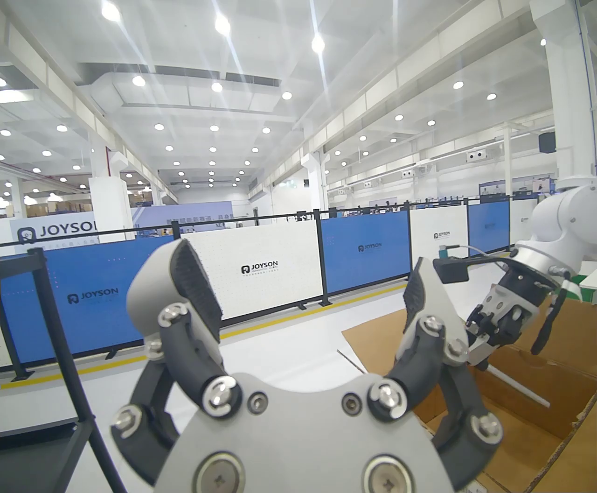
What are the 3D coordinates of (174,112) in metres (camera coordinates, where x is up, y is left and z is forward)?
(3.670, 3.566, 5.876)

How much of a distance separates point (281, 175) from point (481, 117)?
6.565 meters

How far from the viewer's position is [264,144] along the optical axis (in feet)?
26.088

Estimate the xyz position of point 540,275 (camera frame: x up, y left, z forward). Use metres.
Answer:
(-0.037, -0.301, 0.263)

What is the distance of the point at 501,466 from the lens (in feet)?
1.079

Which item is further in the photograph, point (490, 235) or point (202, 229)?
point (490, 235)

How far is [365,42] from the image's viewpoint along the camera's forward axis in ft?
16.267

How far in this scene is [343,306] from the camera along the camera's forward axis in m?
2.615

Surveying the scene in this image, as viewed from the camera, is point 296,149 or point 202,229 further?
point 296,149

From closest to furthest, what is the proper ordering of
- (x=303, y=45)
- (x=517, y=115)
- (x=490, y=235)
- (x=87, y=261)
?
(x=87, y=261)
(x=490, y=235)
(x=303, y=45)
(x=517, y=115)

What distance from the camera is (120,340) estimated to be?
1.952 m

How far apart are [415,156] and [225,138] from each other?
6.540 metres

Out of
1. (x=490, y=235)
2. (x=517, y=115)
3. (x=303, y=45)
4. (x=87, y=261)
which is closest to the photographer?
(x=87, y=261)

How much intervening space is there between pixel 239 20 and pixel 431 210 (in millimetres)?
5032

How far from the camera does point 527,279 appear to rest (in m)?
0.279

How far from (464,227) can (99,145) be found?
7.942m

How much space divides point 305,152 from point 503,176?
6038 millimetres

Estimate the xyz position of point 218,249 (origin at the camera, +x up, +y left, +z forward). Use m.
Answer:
(-0.029, 0.876, 2.242)

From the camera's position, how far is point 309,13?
4102 mm

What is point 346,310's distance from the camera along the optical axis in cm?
248.5

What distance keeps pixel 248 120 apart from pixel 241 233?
5.889 meters

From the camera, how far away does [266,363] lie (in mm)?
1713
